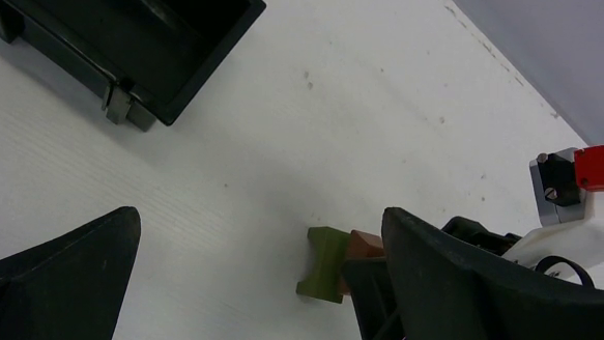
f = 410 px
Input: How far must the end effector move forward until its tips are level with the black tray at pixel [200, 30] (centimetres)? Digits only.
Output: 23.2
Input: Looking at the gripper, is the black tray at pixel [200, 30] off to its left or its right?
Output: left
